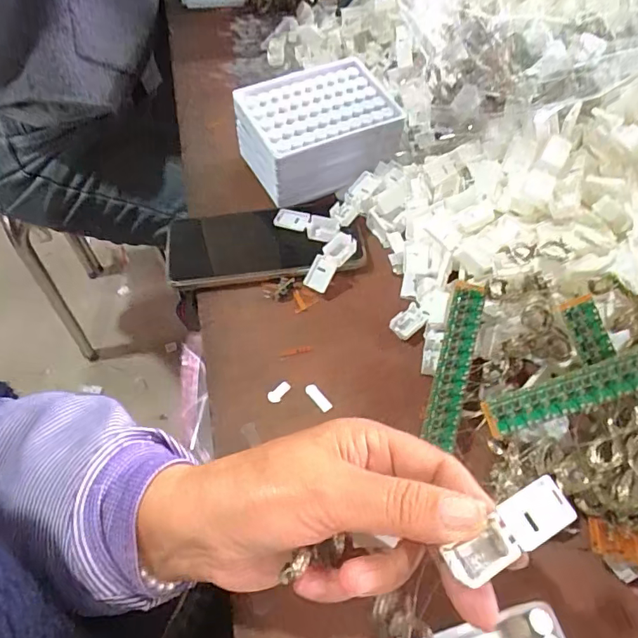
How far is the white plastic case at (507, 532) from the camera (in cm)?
19.9
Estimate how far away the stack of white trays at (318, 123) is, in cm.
46.6
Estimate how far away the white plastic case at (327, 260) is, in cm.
40.7
